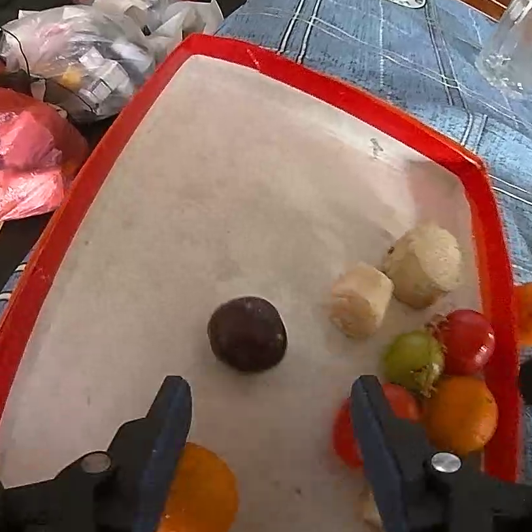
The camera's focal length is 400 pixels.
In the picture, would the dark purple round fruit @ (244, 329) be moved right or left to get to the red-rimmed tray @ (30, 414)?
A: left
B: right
A
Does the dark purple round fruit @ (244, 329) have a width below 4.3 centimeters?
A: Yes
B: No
A
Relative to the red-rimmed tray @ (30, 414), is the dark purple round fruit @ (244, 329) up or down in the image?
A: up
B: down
A
